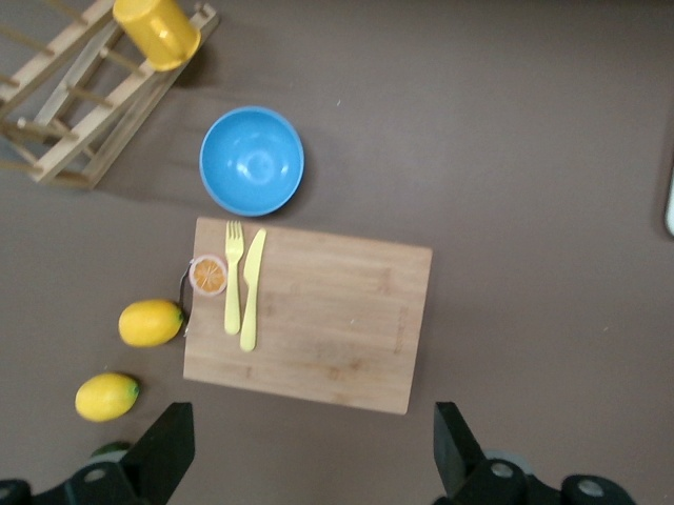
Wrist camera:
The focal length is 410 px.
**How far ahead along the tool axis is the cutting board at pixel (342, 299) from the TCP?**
40.7cm

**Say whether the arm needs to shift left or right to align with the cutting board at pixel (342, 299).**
right

